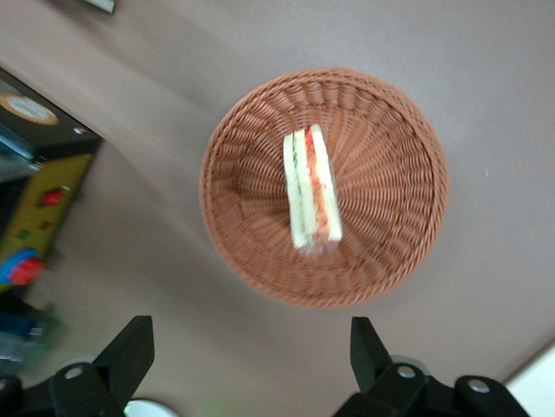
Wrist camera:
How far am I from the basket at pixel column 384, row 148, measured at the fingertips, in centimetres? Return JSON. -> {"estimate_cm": 32}
